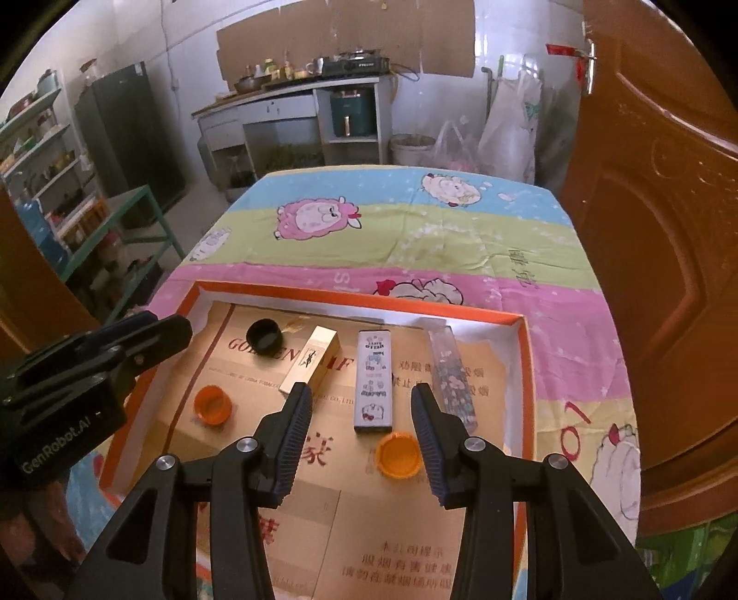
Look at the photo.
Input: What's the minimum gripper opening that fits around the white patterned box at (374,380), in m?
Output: roughly 0.025 meters
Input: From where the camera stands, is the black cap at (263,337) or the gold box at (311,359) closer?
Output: the gold box
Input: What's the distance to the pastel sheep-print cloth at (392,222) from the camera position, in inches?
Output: roughly 13.0 inches
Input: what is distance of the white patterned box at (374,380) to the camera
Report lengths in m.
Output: roughly 0.191 meters
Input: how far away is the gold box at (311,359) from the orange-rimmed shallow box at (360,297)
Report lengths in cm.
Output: roughly 6.0 centimeters
